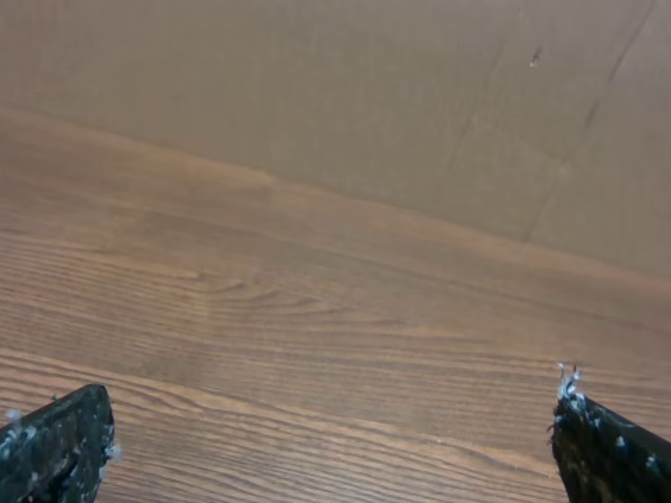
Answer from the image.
The surface at [615, 164] closer than 40 centimeters to the lens? True or false? false
How far is the surface at [210, 467] from where the picture was taken? Answer in cm. Just the number. 25.0
Please identify which of the surface at [104, 172] and the surface at [654, 278] is nearest the camera. surface at [104, 172]
If I'm looking through this camera, how far away is the surface at [477, 122]? Answer in cm. Just the number. 56.7
Could you estimate how far the surface at [238, 102] is from the camera? Answer in cm. Just the number. 56.0
Estimate the camera's range to the surface at [322, 150]. Answer in cm. Just the number. 58.7
